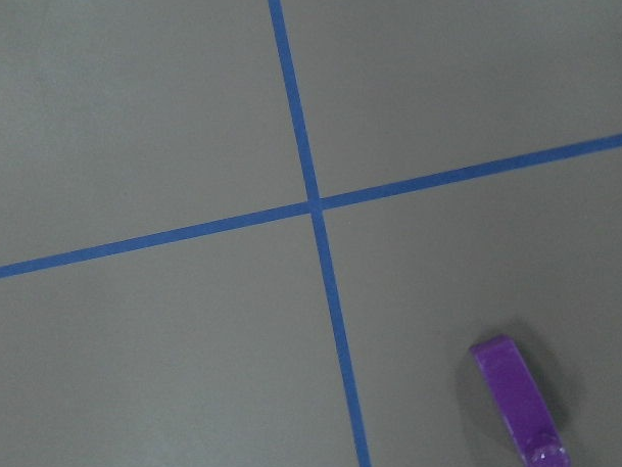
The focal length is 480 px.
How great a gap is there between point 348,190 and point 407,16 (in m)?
0.146

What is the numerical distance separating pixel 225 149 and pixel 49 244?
0.177 meters

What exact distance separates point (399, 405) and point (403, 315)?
74 millimetres

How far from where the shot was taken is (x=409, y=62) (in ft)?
1.252

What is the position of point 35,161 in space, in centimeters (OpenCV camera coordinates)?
(-24.1, -6.2, 41.8)

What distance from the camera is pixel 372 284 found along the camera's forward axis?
0.388 meters

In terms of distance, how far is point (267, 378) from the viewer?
0.399 metres

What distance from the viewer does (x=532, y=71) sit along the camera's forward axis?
371 millimetres

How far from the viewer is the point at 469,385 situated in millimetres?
382

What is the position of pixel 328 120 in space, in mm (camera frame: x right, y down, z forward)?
(14, -93, 390)

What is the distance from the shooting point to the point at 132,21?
40.6 centimetres

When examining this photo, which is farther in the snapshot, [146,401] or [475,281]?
[146,401]

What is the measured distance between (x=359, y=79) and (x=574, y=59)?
168 mm

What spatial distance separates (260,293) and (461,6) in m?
0.282

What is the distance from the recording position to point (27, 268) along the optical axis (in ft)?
1.379

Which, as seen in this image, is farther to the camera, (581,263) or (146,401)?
(146,401)

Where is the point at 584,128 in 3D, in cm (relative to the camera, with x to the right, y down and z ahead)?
(21.4, -8.2, 36.8)

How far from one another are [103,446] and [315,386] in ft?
0.640

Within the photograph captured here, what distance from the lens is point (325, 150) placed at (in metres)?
0.390

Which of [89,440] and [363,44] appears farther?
[89,440]

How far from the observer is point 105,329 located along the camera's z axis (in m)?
0.414
